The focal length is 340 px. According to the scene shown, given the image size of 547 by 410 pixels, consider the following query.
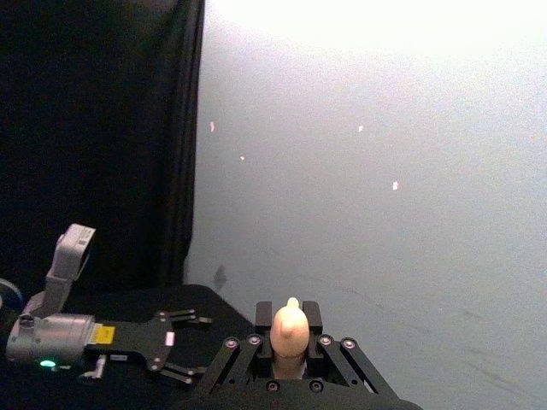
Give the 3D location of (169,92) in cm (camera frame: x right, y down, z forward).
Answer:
(-30.4, -33.7, 100.2)

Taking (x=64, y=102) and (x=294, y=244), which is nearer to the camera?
(x=294, y=244)

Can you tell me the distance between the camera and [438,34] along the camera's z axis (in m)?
0.441

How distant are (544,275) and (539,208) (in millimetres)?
70

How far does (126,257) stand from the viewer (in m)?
1.007

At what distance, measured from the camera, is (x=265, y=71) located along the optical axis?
2.489ft

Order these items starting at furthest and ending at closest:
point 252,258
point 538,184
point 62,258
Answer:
point 252,258, point 538,184, point 62,258

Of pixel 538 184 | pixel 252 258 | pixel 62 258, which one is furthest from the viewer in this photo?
pixel 252 258

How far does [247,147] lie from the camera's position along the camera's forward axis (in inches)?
32.06

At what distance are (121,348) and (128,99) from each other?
756 millimetres

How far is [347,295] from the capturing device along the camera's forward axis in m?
0.560

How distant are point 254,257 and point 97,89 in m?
0.616

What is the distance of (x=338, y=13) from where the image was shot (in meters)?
0.582

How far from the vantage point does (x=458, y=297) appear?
41.6 cm

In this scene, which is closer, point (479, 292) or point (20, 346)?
point (20, 346)

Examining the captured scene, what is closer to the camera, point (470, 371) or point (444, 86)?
point (470, 371)

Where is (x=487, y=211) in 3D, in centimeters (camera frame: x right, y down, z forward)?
(25.4, 0.7, 39.2)

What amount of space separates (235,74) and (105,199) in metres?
0.501

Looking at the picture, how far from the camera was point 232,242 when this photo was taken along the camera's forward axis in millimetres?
861

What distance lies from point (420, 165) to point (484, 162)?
0.261ft

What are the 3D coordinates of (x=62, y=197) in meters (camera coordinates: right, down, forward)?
(-0.553, -0.020, 0.885)

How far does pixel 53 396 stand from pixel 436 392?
54.0 cm

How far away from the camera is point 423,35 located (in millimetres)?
457
